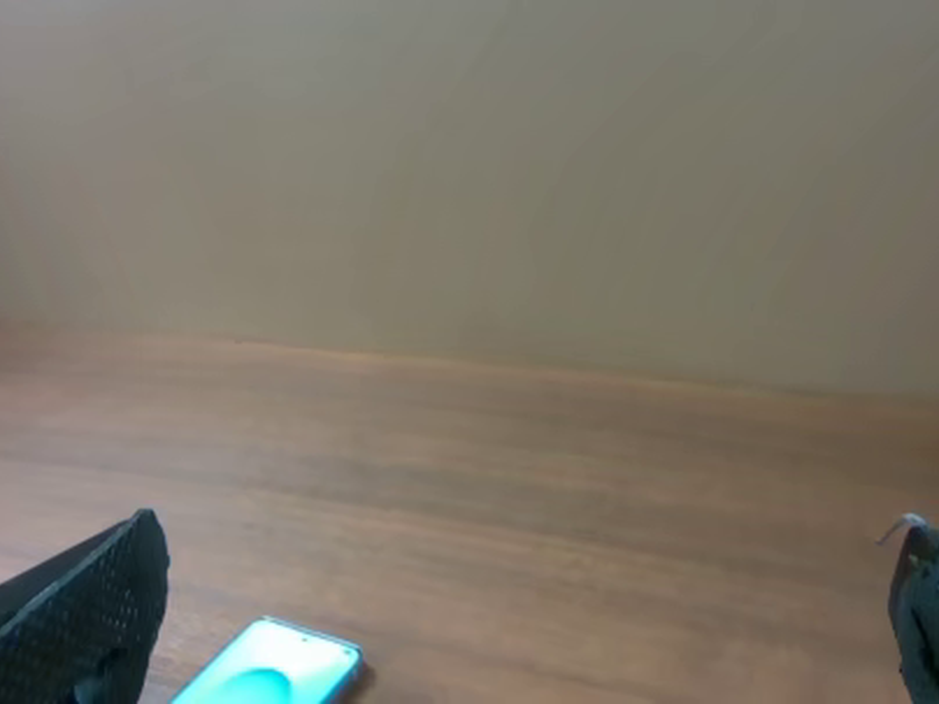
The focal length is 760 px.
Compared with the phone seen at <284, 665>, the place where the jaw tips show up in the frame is higher.
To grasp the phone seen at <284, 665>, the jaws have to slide left.
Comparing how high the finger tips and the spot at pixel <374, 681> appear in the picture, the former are higher.
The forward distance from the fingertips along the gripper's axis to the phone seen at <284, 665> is 17 cm.
